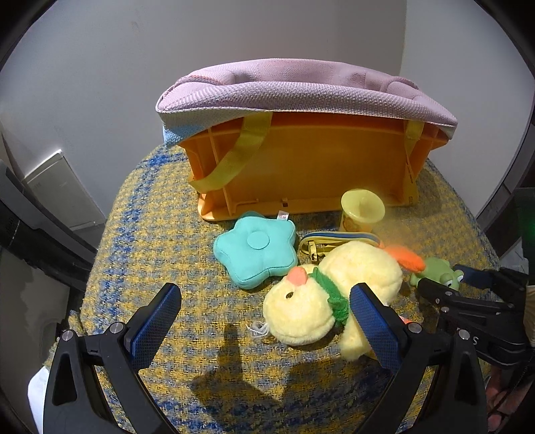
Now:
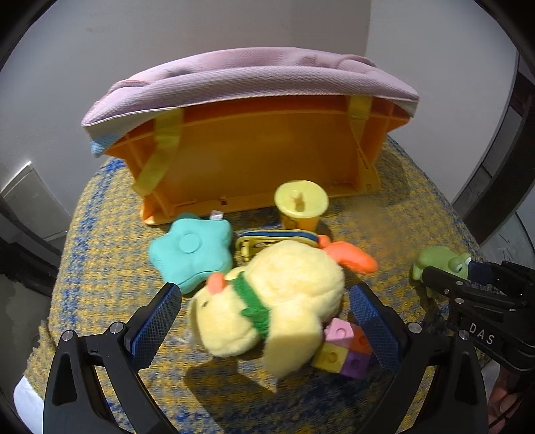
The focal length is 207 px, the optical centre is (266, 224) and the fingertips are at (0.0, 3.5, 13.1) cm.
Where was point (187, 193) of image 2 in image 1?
[250, 192]
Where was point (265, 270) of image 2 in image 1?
[343, 264]
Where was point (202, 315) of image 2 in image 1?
[287, 305]
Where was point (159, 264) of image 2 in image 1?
[226, 259]
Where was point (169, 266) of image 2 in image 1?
[238, 261]
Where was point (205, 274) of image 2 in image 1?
[274, 270]
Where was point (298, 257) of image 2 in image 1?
[369, 255]
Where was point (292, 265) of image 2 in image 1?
[366, 261]
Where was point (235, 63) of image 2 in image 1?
[292, 73]
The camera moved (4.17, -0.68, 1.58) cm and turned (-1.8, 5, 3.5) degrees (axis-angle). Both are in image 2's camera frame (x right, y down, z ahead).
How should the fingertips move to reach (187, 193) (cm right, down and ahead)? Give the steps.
In image 1: (250, 192)
Lens distortion: too large to triangulate
Depth by eye ≈ 19.0 cm
Right of the camera ≈ -7.8 cm
Down from the camera ≈ -3.1 cm
From the fingertips = (right, down, depth) − fingertips = (-7.8, -3.1, 19.0) − (0.0, 3.5, 13.1) = (-7.8, -6.6, 5.9) cm
Would the fingertips close on that exact spot? no
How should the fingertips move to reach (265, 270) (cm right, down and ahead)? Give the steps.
In image 1: (343, 264)
Lens distortion: too large to triangulate
Depth by eye ≈ 11.8 cm
Right of the camera = (x − centre x) × depth ÷ focal length = (265 − 266) × 11.8 ÷ 207 = -0.1 cm
Down from the camera = (y − centre y) × depth ÷ focal length = (270 − 224) × 11.8 ÷ 207 = 2.6 cm
From the fingertips = (right, down, depth) − fingertips = (-0.1, 2.6, 11.8) − (0.0, 3.5, 13.1) = (-0.1, -0.9, -1.3) cm
Would the fingertips close on that exact spot? maybe
